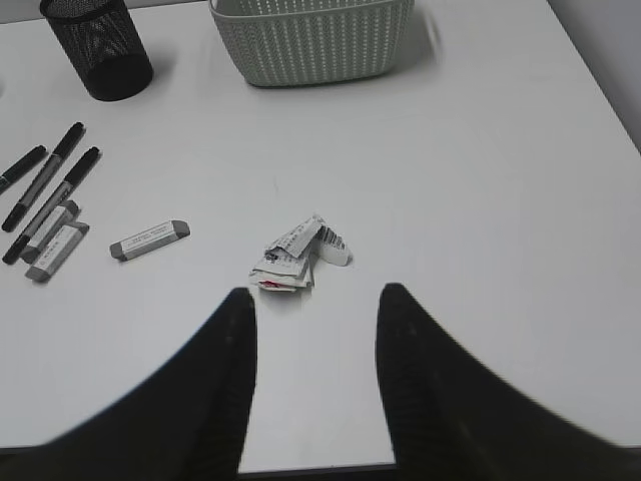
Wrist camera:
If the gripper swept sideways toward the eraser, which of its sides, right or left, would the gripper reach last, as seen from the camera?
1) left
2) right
1
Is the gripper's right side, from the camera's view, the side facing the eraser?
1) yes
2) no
2
